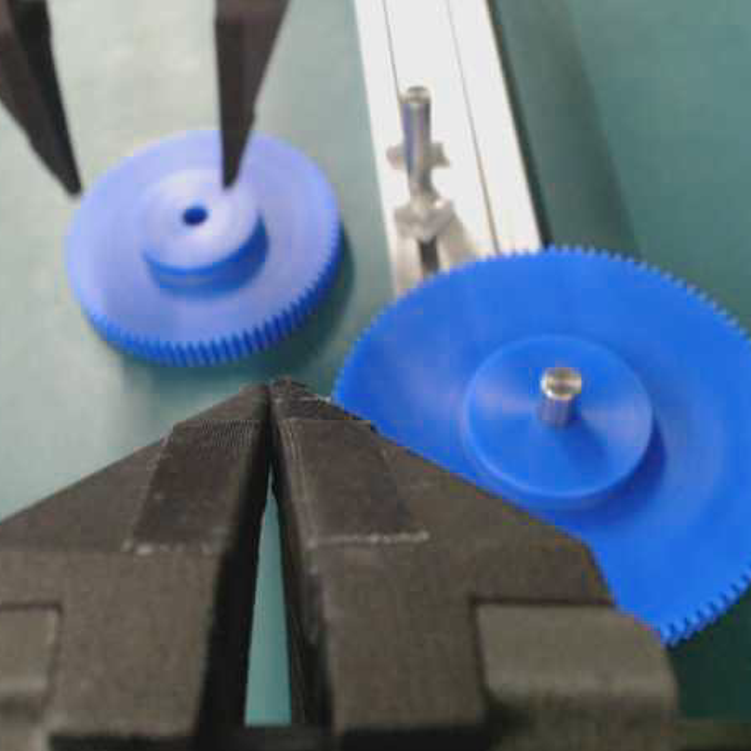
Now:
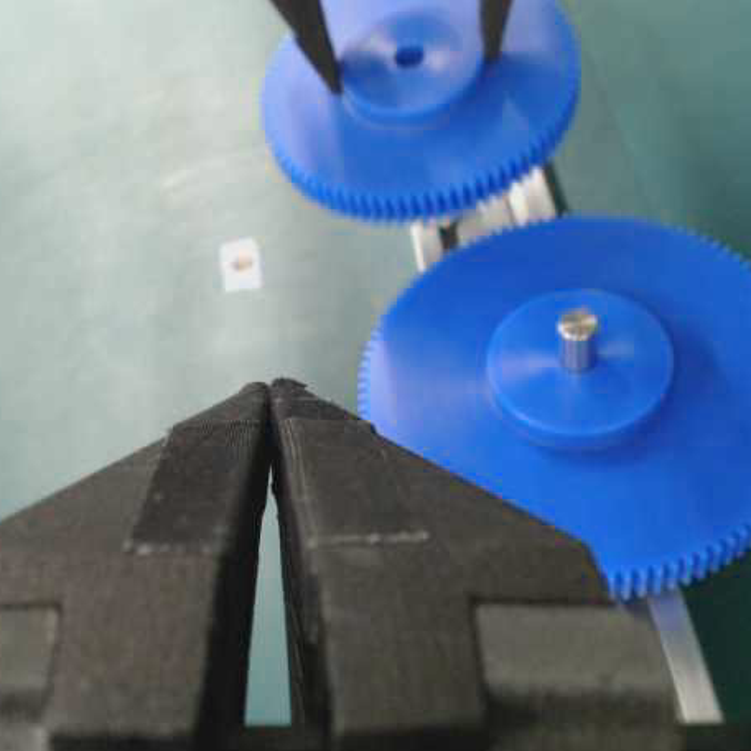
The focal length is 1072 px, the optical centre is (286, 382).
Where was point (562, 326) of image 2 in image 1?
[545, 383]
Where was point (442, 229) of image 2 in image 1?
[421, 243]
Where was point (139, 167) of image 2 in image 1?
[103, 130]
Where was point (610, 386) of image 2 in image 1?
[586, 446]
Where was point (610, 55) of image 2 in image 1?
[603, 61]
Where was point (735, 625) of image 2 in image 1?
[684, 688]
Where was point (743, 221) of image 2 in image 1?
[725, 260]
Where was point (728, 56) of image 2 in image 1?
[724, 77]
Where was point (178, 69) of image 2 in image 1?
[151, 25]
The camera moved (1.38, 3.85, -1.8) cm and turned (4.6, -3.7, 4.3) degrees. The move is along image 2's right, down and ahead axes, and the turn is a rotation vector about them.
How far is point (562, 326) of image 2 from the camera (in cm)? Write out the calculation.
Same point in image 1: (545, 383)
Lens distortion: small
Corrected for the turn = (545, 383) rotated by (-4.6, 3.7, -4.3) degrees = (623, 448)
Shift in y = 448 - 326 = 122 px
Pixels from centre = 448 - 382 = 66 px
Depth = (focal length × move down - pixels from centre × move ahead) / shift = (1072 × 3.85 - 66 × (-1.8)) / 122 = (4127.2 - (-118.8)) / 122 = 4246 / 122 = 34.8 cm
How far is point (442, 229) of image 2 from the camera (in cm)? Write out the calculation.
Same point in image 1: (421, 243)
Lens distortion: small
Corrected for the turn = (421, 243) rotated by (-4.6, 3.7, -4.3) degrees = (483, 316)
Shift in y = 316 - 229 = 87 px
Pixels from centre = 316 - 382 = -66 px
Depth = (focal length × move down - pixels from centre × move ahead) / shift = (1072 × 3.85 - (-66) × (-1.8)) / 87 = (4127.2 - 118.8) / 87 = 4008.4 / 87 = 46.1 cm
